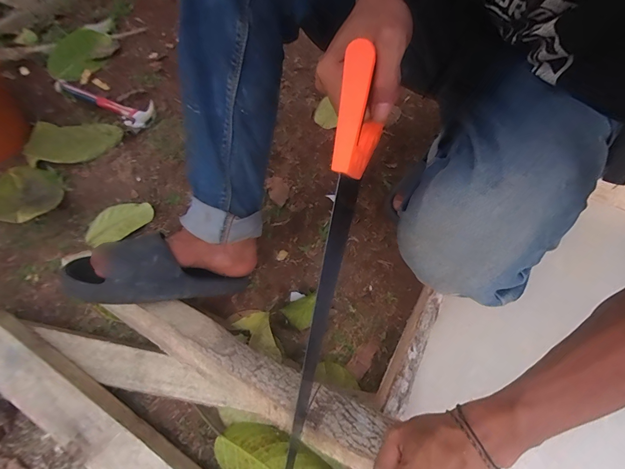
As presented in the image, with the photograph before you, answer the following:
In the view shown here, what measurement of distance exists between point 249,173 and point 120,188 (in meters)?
0.366

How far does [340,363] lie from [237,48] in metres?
0.443

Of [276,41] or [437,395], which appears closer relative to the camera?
[276,41]

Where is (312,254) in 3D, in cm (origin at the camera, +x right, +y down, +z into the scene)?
(0.0, 3.7, 58.6)

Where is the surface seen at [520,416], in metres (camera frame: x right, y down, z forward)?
(0.174, 0.152, 0.269)

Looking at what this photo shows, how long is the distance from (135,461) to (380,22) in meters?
0.522

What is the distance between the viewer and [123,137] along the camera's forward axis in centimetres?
70.5

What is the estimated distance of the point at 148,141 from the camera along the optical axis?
0.712 m

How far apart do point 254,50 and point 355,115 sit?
18.6cm

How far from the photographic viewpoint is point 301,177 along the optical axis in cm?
67.6

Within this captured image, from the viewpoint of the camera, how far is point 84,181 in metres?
0.646

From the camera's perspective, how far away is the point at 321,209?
63.6cm

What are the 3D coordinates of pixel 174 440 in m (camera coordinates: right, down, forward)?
(-0.184, 0.275, 0.430)

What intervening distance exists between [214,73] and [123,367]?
16.18 inches

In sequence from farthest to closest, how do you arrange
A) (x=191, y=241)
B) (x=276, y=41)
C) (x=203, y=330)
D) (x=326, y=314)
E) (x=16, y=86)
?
1. (x=16, y=86)
2. (x=326, y=314)
3. (x=191, y=241)
4. (x=203, y=330)
5. (x=276, y=41)

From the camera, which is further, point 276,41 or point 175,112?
point 175,112

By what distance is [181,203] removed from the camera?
0.633 meters

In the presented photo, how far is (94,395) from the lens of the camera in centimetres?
41.7

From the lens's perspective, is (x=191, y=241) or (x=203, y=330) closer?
(x=203, y=330)

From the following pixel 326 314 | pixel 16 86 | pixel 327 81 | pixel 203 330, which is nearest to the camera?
pixel 327 81

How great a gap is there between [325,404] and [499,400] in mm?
171

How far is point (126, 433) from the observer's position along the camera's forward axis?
1.279 feet

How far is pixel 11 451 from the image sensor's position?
423 millimetres
